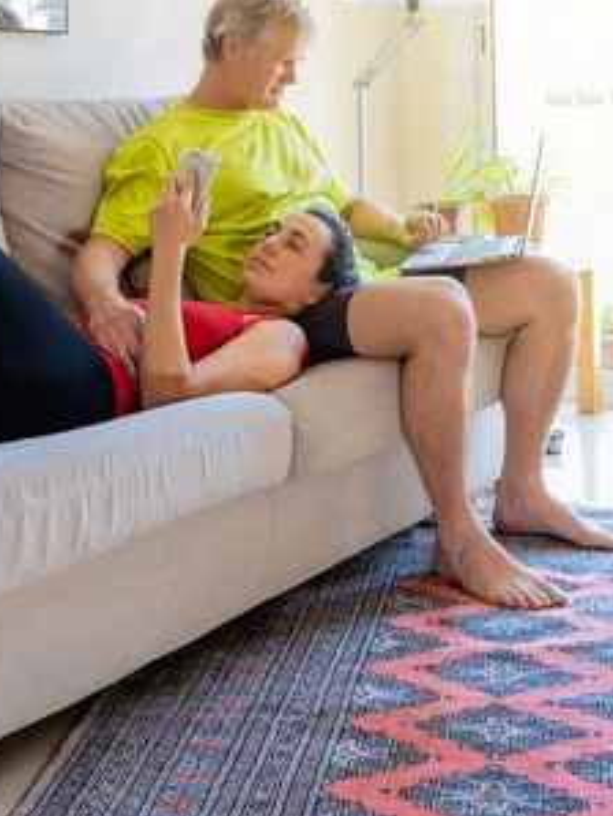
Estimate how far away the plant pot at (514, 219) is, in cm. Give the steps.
Endpoints: (488, 207), (548, 207)
Real size: about 16.7 cm
Size in pixels = 548 - 488 = 60 px
Focal length: about 1380 px
Depth = focal length * real size / size in pixels = 1380 * 16.7 / 60 = 384.1 cm
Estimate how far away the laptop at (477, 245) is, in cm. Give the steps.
Endpoints: (402, 273), (546, 139)
Real size: about 38.2 cm
Size in pixels = sqrt((546 - 402)^2 + (273 - 139)^2) = 197 px
Depth = focal length * real size / size in pixels = 1380 * 38.2 / 197 = 267.6 cm
